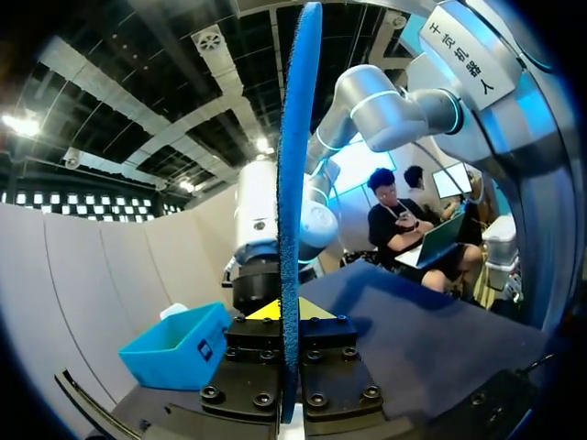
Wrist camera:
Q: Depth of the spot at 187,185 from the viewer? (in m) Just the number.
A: 6.356
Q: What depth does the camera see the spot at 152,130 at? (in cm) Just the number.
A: 335.6
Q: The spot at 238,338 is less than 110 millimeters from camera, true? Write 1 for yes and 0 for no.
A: 1
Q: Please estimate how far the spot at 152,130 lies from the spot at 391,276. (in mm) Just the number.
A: 5201
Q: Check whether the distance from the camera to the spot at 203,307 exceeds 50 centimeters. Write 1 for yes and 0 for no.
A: 1
